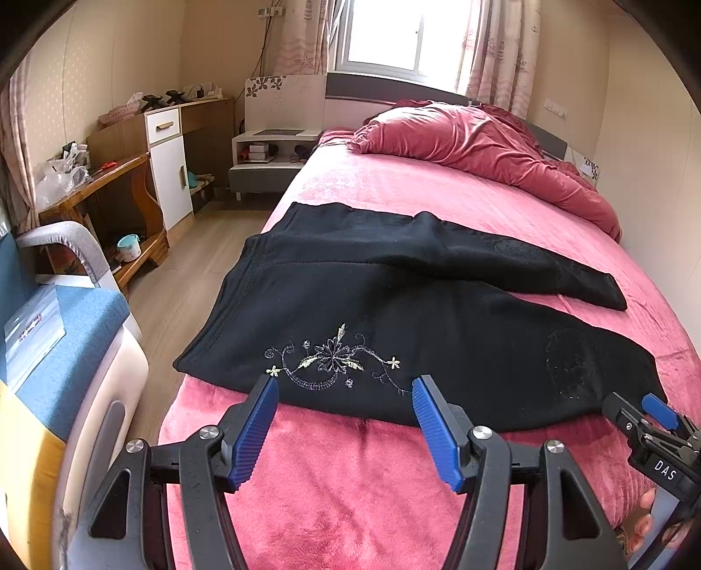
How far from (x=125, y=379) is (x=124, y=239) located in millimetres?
701

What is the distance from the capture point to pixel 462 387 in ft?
0.80

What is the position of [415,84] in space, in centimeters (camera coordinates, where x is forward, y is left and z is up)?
(124.1, -45.9, 140.7)

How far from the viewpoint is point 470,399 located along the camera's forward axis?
0.23 metres

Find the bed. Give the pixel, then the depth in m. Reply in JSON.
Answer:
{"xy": [394, 184], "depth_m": 0.670}

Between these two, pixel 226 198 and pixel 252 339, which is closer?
pixel 252 339

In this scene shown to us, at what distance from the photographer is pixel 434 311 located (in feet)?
1.03

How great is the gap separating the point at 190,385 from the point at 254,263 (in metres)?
0.19

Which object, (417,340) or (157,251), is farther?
(157,251)

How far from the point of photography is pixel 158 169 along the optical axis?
0.94 meters

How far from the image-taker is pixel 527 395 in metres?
0.24

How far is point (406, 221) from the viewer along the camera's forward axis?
458 mm

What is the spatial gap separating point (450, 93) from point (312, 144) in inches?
38.83

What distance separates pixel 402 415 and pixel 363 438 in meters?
0.04

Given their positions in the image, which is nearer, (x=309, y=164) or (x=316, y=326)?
(x=316, y=326)

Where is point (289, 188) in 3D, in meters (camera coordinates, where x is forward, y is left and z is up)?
(0.641, 0.141, 0.302)

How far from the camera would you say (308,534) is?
0.15 m

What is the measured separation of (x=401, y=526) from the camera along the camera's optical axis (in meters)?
0.15
